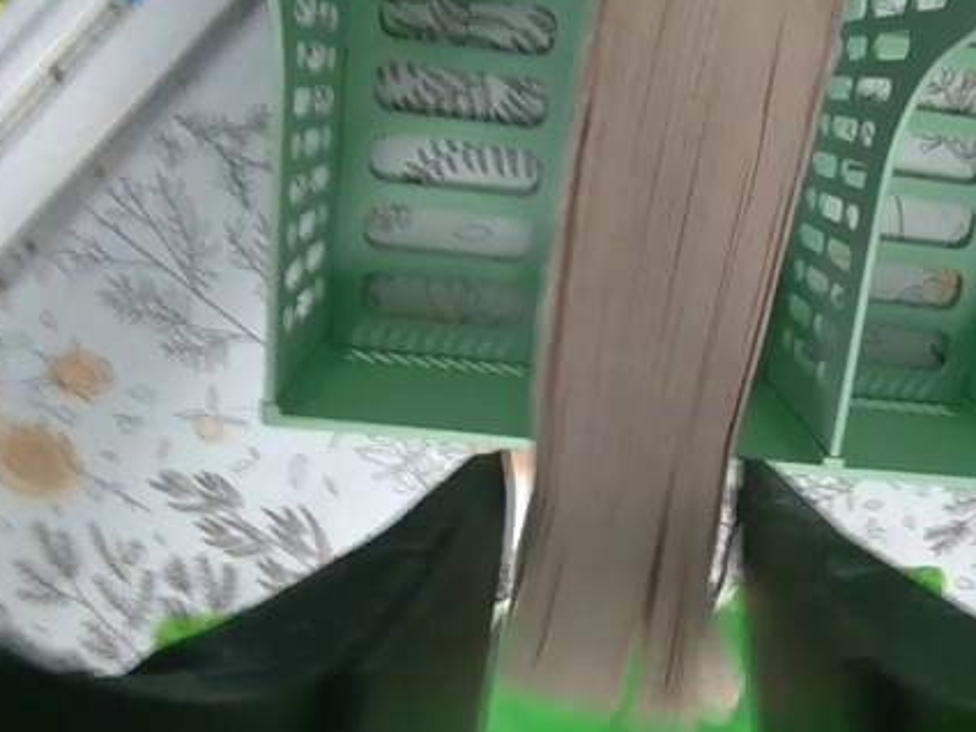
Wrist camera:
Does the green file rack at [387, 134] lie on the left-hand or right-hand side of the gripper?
I'd say left.

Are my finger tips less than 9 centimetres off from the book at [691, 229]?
yes

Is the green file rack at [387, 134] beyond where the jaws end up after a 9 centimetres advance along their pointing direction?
yes

